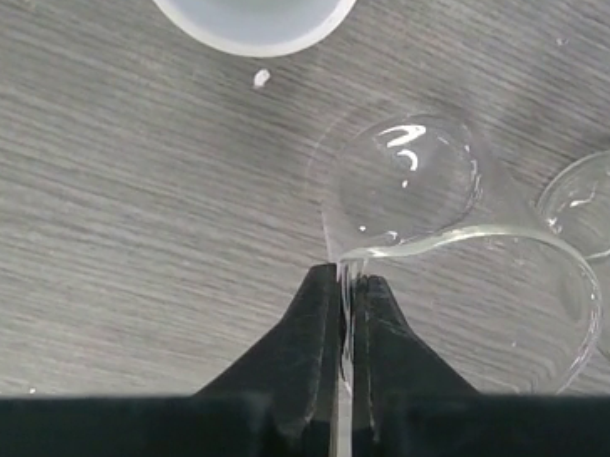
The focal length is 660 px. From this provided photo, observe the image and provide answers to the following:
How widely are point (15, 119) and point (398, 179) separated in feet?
0.35

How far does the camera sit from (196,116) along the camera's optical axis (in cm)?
17.9

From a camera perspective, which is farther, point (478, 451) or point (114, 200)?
point (114, 200)

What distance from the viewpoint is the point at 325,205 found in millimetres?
197

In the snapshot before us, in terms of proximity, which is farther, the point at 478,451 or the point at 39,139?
the point at 39,139

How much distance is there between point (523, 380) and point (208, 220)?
13.3 cm

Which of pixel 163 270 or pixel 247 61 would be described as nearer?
pixel 247 61

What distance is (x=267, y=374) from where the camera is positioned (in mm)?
88

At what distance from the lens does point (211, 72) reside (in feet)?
0.57

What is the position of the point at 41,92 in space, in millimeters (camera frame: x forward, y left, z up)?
(173, 68, 35)

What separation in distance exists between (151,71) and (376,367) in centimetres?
11.3

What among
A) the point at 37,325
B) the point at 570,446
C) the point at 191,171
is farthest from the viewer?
the point at 37,325

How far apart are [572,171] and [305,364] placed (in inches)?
5.34

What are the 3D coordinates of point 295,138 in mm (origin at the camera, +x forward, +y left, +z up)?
(185, 2, 25)

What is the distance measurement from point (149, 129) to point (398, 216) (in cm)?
7.6

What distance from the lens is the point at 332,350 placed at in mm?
98

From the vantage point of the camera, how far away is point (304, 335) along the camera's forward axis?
104 millimetres

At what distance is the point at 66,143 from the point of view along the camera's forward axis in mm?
181

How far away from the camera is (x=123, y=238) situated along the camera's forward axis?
199 millimetres

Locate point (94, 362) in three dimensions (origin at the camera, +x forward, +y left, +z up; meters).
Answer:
(0.224, 0.069, -0.044)

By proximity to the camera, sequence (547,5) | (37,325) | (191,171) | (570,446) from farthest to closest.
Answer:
(37,325) → (191,171) → (547,5) → (570,446)

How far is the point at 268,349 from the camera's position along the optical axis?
9.9cm
